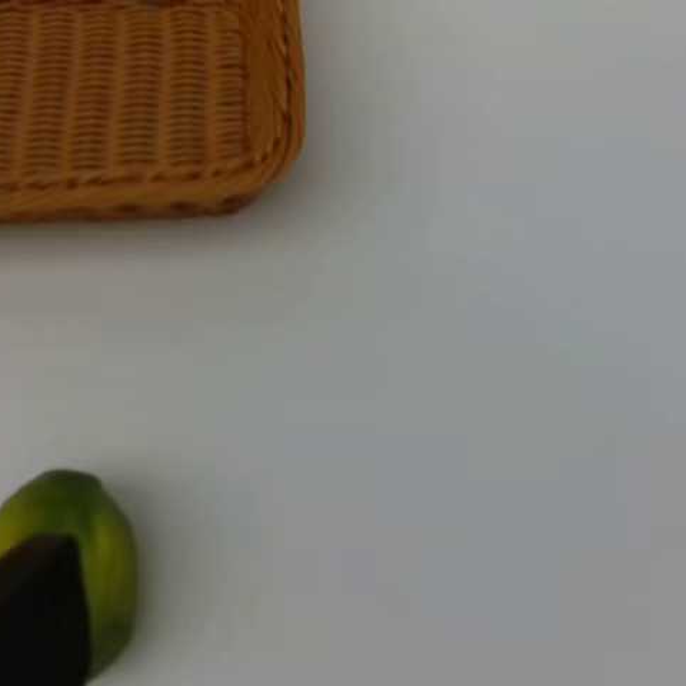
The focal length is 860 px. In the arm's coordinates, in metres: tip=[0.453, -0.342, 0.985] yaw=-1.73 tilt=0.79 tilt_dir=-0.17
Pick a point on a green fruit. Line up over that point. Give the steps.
Green fruit: pixel (63, 500)
Where the gripper would land: (377, 666)
Gap right in the picture ≈ -0.122 m
Gap up in the picture ≈ 0.058 m
Picture right, in the arm's axes = (cos(yaw), sin(yaw)) = (cos(-1.73), sin(-1.73)) = (-0.159, -0.987)
Picture up, in the arm's axes = (-sin(yaw), cos(yaw)) = (0.987, -0.159)
Move = gap right × picture right + gap up × picture up = -0.122 × (-0.159, -0.987) + 0.058 × (0.987, -0.159) = (0.077, 0.111) m
Goal = tip + move = (0.453, -0.342) + (0.077, 0.111) = (0.530, -0.231) m
Length of the move = √(0.077² + 0.111²) = 0.135 m
Lined up before moving (within 0.02 m)? 0.135 ≥ 0.02, so no
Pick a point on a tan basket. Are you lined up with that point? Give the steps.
Tan basket: pixel (66, 107)
Where the gripper would land: (377, 666)
Gap right in the picture ≈ -0.163 m
Gap up in the picture ≈ 0.279 m
Picture right, in the arm's axes = (cos(yaw), sin(yaw)) = (cos(-1.73), sin(-1.73)) = (-0.159, -0.987)
Picture up, in the arm's axes = (-sin(yaw), cos(yaw)) = (0.987, -0.159)
Move = gap right × picture right + gap up × picture up = -0.163 × (-0.159, -0.987) + 0.279 × (0.987, -0.159) = (0.301, 0.117) m
Goal = tip + move = (0.453, -0.342) + (0.301, 0.117) = (0.754, -0.225) m
Length of the move = √(0.301² + 0.117²) = 0.323 m
Lined up (within 0.02 m)? 0.323 ≥ 0.02, so no
